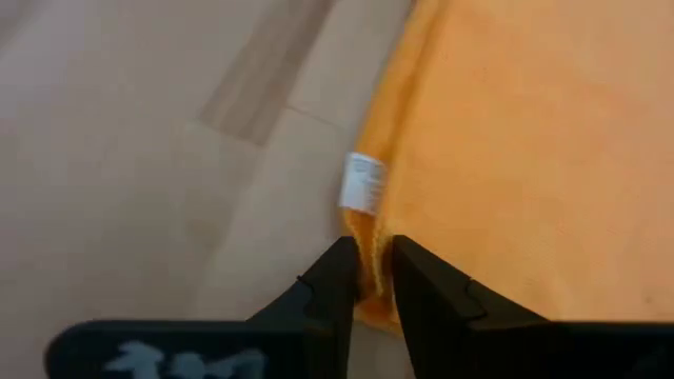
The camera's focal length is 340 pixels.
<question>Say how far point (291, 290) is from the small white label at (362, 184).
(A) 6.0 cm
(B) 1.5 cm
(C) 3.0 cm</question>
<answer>A</answer>
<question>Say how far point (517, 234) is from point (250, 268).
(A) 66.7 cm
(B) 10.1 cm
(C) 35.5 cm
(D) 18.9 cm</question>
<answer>B</answer>
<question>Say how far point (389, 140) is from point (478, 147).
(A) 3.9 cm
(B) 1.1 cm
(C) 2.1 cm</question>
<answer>A</answer>
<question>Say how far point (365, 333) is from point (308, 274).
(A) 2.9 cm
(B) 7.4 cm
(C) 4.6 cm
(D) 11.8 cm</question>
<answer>C</answer>
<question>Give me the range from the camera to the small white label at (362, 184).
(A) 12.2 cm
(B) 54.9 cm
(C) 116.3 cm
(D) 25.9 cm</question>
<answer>A</answer>
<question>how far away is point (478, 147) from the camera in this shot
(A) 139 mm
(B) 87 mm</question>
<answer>A</answer>
